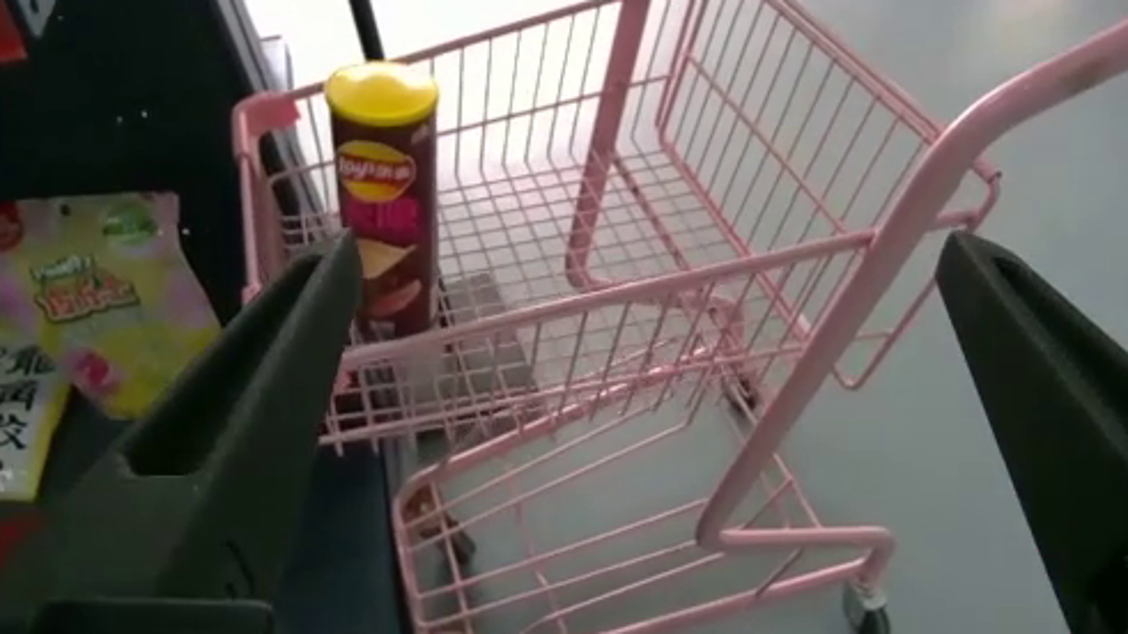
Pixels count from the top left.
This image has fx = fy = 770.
Prompt: Determine whether the yellow lid is wider than 120 millimeters. Return a boolean.
Response: false

Prompt: From this vantage point, how far off is the yellow lid?
Response: 475 millimeters

